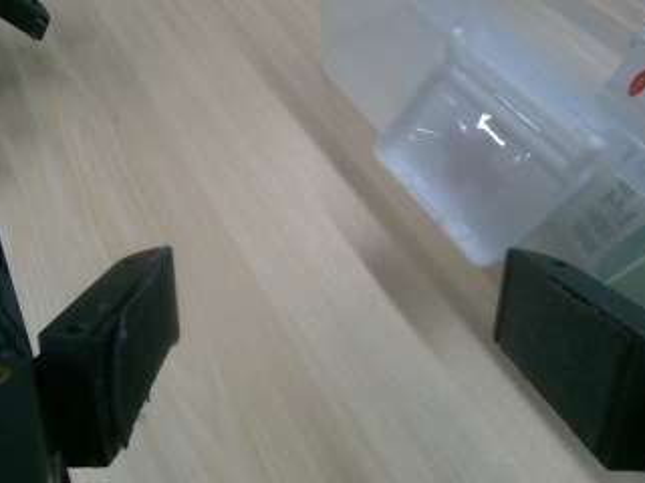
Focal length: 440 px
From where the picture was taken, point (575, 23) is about 29.8 cm away.
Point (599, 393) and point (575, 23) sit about 30.7 cm from each other.
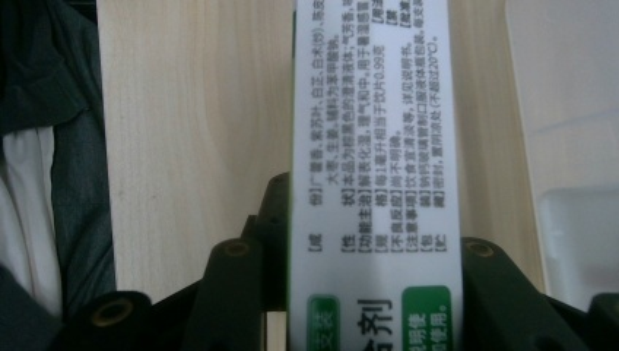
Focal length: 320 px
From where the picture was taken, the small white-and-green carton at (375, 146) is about 6.5 cm away.
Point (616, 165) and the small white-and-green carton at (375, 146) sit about 19.1 cm from each other.
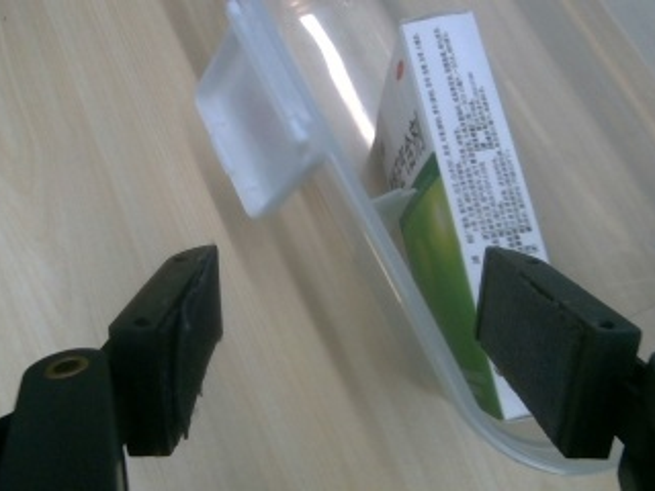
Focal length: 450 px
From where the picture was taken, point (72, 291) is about 24.0 cm away.
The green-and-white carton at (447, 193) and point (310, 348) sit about 12.2 cm from each other.
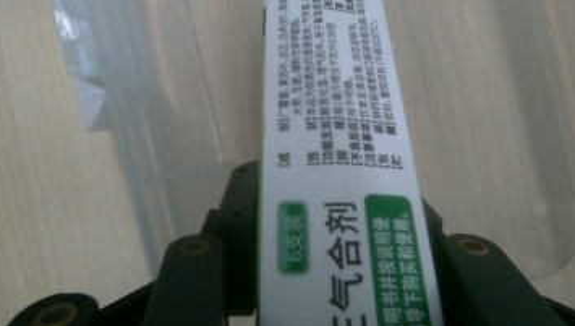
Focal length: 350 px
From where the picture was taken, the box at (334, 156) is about 7.3 cm away.
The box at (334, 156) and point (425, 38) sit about 15.1 cm from each other.
